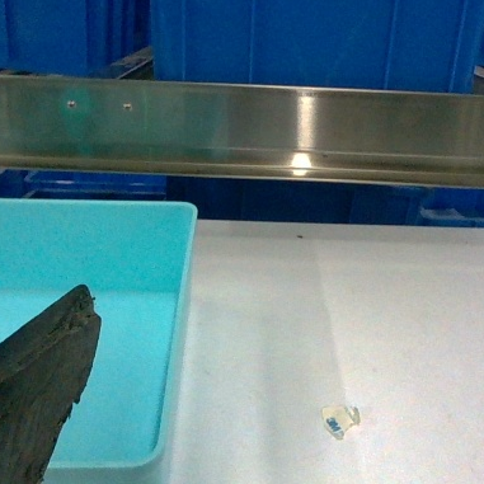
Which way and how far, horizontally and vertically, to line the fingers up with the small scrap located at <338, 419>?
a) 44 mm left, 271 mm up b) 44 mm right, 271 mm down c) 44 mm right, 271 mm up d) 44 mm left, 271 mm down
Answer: b)
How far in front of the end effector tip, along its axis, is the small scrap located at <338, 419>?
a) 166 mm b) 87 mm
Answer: a)
